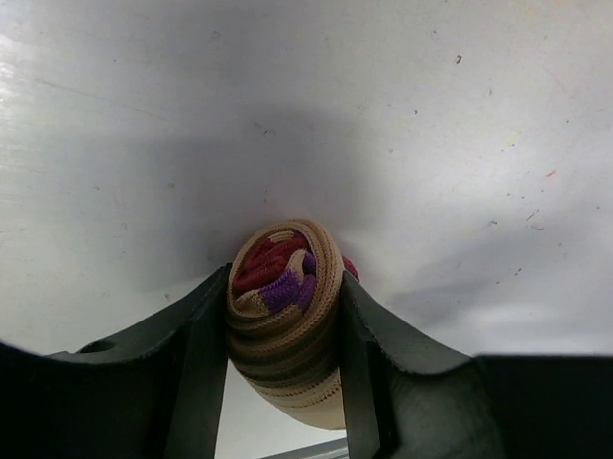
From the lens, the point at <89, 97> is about 10 cm away.
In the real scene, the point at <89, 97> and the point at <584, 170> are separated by 24 cm, point to point.
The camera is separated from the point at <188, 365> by 9 cm.
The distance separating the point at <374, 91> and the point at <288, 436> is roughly 24 cm.
